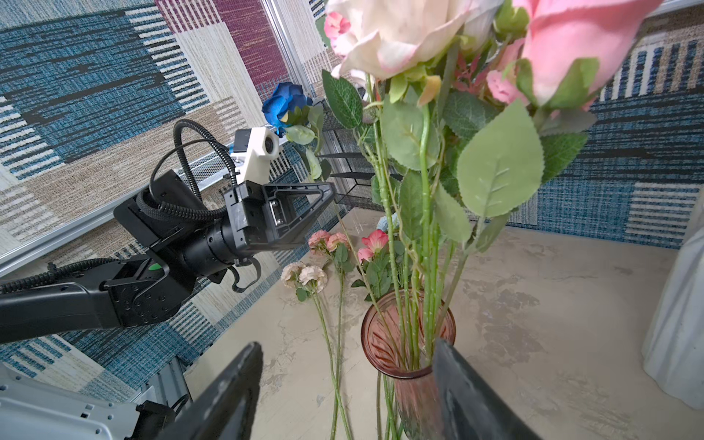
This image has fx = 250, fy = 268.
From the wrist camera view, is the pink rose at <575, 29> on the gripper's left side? no
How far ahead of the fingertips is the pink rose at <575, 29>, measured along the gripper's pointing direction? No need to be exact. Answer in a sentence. For the fingertips to be even with the pink rose at <575, 29>, the arm must advance 0.07 m.
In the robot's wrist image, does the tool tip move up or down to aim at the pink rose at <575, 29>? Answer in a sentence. For the fingers to point right at the pink rose at <575, 29>, the wrist-cam view says move up.
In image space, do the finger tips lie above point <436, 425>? Yes.
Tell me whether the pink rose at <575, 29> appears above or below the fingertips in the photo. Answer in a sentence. In the photo, the pink rose at <575, 29> is above the fingertips.
